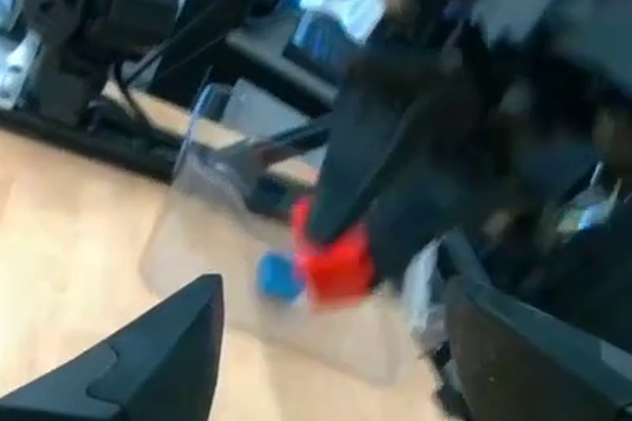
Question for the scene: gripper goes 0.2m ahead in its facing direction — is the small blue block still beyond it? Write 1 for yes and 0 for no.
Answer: 1
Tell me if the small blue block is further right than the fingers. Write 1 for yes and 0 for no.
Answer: 0
